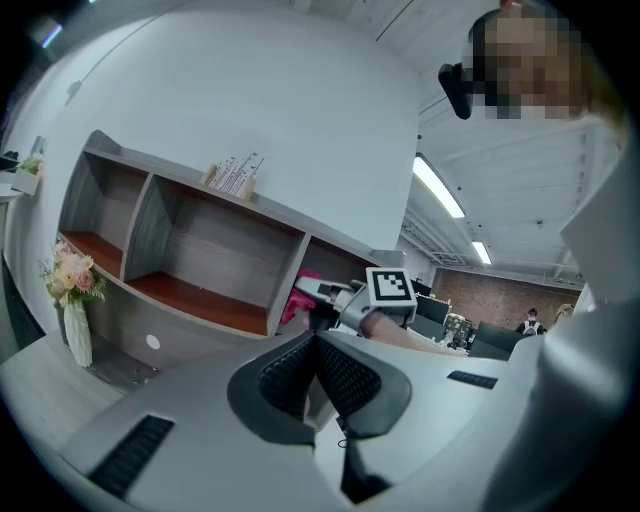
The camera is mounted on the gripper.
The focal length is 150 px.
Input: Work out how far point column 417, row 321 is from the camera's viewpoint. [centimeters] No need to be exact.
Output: 193 cm
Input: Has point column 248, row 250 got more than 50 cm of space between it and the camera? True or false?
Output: false
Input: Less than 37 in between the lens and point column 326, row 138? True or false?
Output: true
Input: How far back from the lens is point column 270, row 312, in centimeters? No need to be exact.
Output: 30 cm
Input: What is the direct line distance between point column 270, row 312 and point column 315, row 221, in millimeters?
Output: 250 mm
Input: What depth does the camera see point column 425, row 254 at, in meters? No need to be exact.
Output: 4.20 m
